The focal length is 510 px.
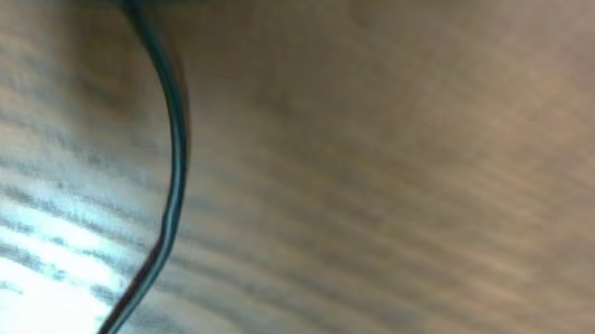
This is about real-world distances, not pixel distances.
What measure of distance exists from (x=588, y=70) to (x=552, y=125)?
0.076ft

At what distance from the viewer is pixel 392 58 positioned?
0.18m

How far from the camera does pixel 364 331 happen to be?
0.20 m

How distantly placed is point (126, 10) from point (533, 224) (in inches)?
6.82

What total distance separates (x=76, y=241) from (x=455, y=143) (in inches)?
5.49

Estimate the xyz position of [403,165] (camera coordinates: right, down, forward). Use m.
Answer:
(0.038, 0.000, 0.189)

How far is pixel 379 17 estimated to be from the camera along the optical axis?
0.575ft

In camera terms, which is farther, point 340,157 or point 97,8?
point 340,157

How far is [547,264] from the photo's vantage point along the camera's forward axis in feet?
0.71

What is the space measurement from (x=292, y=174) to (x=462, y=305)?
9.4cm

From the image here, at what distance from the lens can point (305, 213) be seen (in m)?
0.18

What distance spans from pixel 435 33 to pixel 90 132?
12.1 cm

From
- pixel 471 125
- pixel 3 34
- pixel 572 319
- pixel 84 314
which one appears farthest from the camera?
pixel 572 319

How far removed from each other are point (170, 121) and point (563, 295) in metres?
0.18

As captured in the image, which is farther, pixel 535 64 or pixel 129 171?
pixel 535 64

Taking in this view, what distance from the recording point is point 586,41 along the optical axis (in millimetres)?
199

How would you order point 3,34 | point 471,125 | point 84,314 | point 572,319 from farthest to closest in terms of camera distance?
point 572,319 > point 471,125 > point 84,314 > point 3,34

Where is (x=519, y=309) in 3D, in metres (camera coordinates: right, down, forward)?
(0.093, 0.061, 0.219)

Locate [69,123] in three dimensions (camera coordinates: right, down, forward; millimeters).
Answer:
(-72, -14, 154)

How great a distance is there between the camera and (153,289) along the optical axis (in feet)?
0.57

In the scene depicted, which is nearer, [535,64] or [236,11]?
[236,11]

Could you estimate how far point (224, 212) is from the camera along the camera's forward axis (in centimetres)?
17.4

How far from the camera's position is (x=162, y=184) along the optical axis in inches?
6.53
